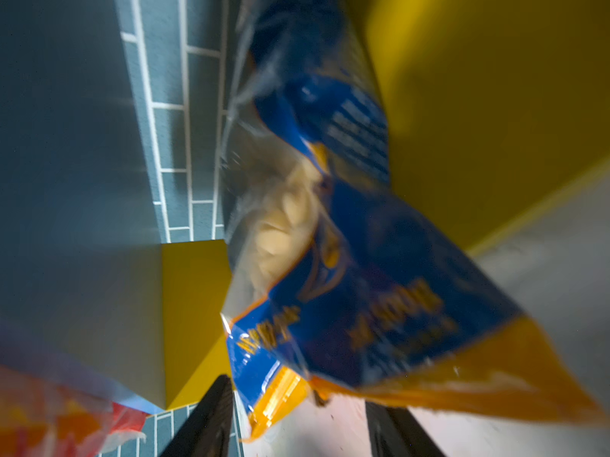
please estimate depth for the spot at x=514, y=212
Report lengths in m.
0.081 m
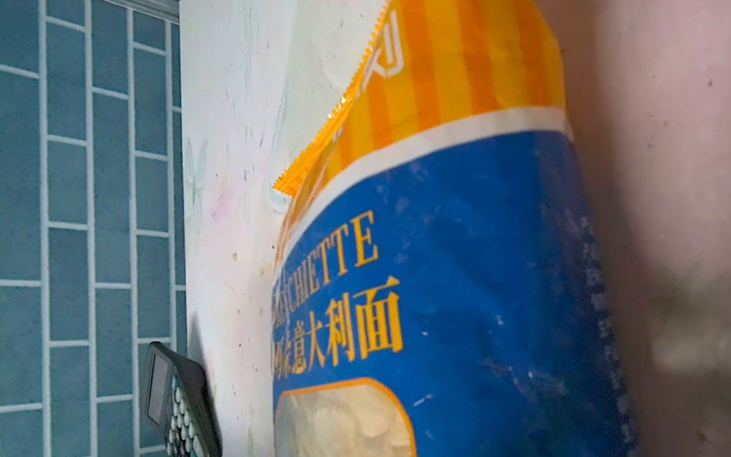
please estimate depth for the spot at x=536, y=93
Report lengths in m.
0.100 m
